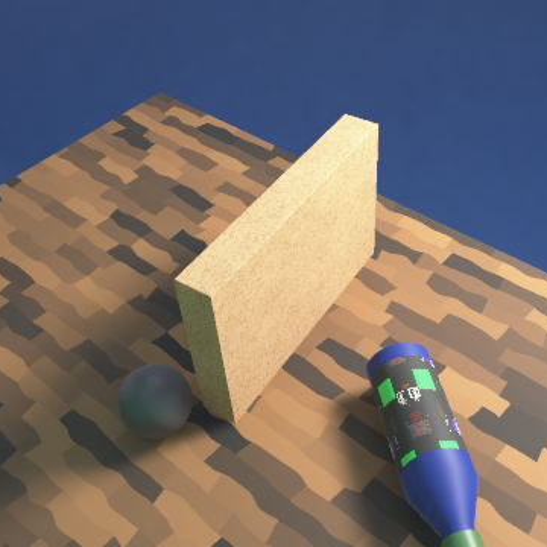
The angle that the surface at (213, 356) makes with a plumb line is 0°.
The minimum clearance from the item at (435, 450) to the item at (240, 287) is 8.1 cm.
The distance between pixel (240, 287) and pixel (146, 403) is 13.2 cm.
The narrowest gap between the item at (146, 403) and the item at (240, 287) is 0.8 cm.
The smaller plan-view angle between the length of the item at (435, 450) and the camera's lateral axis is 81°.
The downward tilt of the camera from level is 45°.
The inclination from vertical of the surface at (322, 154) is 90°.
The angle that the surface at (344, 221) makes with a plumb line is 0°.
